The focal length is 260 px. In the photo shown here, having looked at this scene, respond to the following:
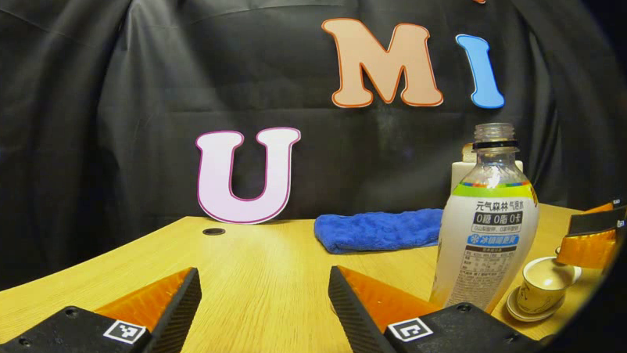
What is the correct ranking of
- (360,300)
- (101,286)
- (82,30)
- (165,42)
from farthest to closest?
(165,42), (82,30), (101,286), (360,300)

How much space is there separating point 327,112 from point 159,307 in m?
0.697

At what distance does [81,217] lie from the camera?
503mm

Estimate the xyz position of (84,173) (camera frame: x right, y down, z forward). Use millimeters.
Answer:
(-671, 4, 511)

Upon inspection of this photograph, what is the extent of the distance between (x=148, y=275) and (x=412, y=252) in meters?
0.480

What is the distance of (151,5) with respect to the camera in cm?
55.8

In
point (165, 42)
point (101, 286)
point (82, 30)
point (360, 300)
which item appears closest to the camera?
point (360, 300)

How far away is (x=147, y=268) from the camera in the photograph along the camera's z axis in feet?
1.073

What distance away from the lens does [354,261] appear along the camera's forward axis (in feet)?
1.412

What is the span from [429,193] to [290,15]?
0.782 metres

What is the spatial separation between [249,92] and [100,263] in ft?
2.097

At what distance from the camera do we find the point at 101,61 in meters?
0.495

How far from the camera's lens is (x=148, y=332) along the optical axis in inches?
2.50

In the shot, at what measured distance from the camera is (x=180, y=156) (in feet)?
2.196

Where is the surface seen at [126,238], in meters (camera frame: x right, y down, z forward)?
(-0.574, 0.239, 0.605)

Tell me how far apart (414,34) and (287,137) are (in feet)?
2.001

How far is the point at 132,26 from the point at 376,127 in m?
0.910

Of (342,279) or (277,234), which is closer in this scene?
(342,279)

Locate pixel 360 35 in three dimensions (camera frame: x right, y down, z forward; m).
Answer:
(0.172, -0.498, 0.674)

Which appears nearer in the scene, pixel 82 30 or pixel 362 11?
pixel 82 30

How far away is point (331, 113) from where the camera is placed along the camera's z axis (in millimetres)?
714

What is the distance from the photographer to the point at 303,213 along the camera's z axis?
737 mm
